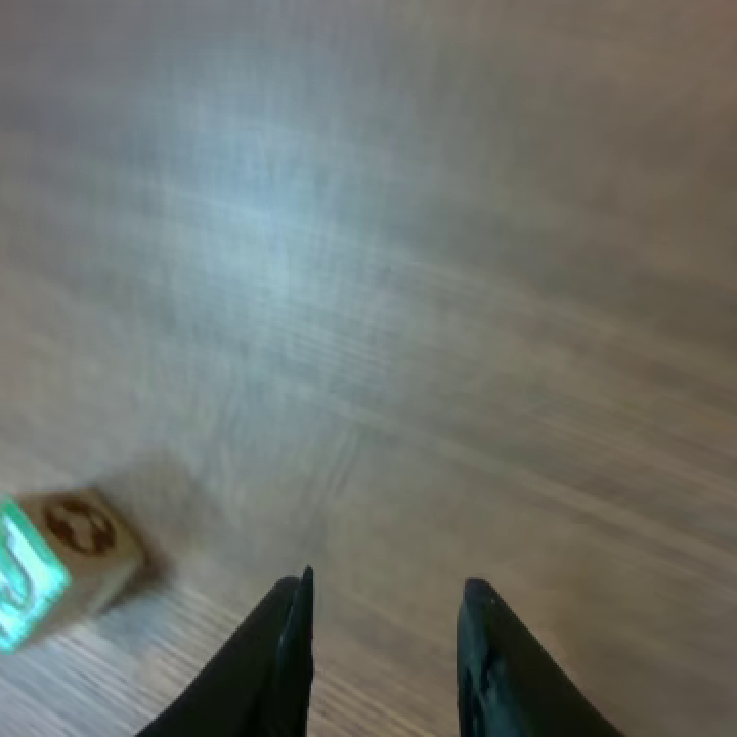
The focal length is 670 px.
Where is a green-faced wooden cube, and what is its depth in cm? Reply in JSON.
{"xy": [44, 566], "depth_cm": 16.4}
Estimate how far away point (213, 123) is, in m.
0.19
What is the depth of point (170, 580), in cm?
18.6
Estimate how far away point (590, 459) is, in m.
0.16
